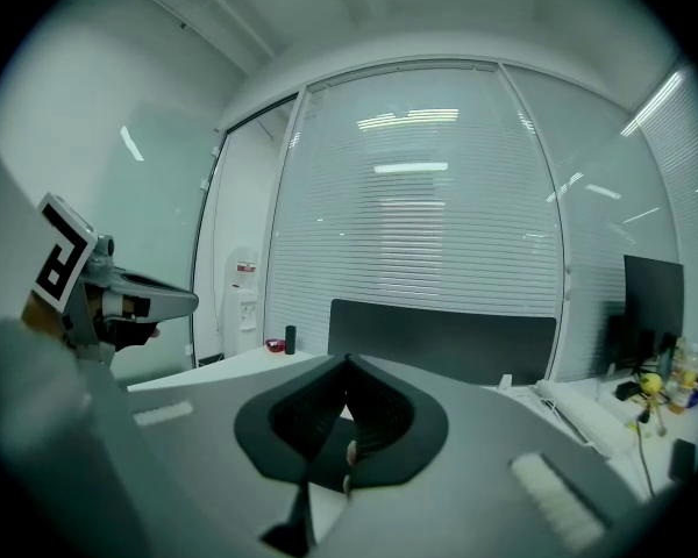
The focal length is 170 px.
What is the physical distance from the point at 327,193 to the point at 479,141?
2.202 feet

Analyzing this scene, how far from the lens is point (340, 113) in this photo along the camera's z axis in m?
0.698

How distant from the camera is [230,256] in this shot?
1.736m

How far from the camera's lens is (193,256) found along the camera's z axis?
1.172m

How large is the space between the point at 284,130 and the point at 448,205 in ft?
9.271

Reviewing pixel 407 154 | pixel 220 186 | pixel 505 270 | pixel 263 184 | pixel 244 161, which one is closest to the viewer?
pixel 505 270

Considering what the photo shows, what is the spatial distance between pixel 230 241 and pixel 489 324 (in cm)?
223.6

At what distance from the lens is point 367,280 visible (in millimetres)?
636

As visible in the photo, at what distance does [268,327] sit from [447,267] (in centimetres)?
81.6

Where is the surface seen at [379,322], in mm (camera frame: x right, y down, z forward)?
(103, 147, 580)

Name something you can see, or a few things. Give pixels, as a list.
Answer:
- dark strip [315,473]

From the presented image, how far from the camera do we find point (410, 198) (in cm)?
58.3

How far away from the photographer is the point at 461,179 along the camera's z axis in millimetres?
516

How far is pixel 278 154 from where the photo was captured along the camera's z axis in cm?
209.2

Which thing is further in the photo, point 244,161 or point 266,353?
point 244,161

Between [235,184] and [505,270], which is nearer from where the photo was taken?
[505,270]

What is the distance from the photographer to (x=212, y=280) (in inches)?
62.33

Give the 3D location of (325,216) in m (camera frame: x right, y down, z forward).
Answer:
(-0.100, -0.260, 0.705)
